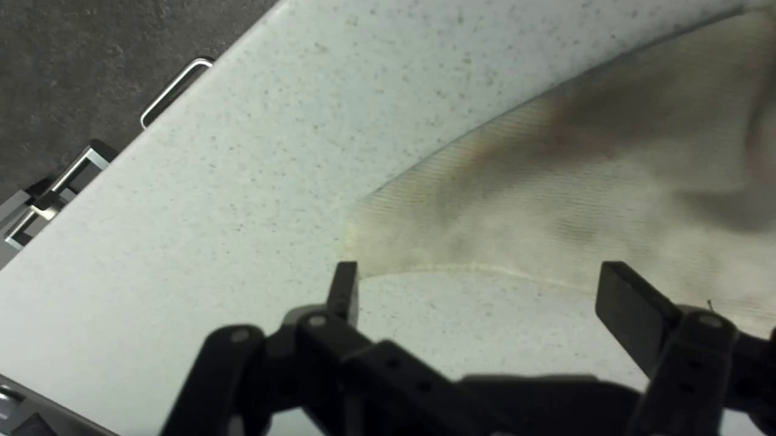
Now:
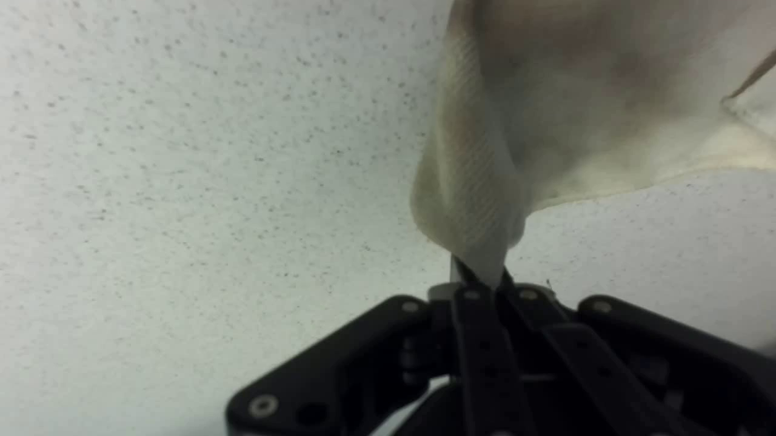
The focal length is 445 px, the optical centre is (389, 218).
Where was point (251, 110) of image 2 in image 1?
[358, 177]
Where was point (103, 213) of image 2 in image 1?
[235, 226]
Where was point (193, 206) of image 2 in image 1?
[298, 237]
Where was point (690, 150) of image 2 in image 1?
[757, 295]
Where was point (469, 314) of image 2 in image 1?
on the gripper
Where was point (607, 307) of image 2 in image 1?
on the gripper
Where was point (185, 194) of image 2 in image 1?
[295, 227]
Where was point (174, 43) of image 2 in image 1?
[315, 123]
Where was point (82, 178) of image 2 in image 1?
[229, 199]
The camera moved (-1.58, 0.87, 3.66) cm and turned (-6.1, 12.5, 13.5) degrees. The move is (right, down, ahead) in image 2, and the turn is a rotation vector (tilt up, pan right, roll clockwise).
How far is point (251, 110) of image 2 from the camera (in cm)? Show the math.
Same point in image 1: (358, 177)
Lens distortion: small
Corrected for the turn = (358, 177) rotated by (6.1, -12.5, -13.5) degrees = (242, 147)
Disparity in y = 147 - 110 = 37 px
Pixels from centre = 147 - 218 = -71 px
Depth = (focal length * move down - pixels from centre * move ahead) / disparity = (445 * 0.87 - (-71) * 3.66) / 37 = (387.15 - (-259.86)) / 37 = 647.01 / 37 = 17.5 cm
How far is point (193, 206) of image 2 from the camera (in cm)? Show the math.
Same point in image 1: (298, 237)
Lens distortion: small
Corrected for the turn = (298, 237) rotated by (6.1, -12.5, -13.5) degrees = (193, 224)
Disparity in y = 224 - 206 = 18 px
Pixels from centre = 224 - 218 = 6 px
Depth = (focal length * move down - pixels from centre * move ahead) / disparity = (445 * 0.87 - 6 * 3.66) / 18 = (387.15 - 21.96) / 18 = 365.19 / 18 = 20.3 cm
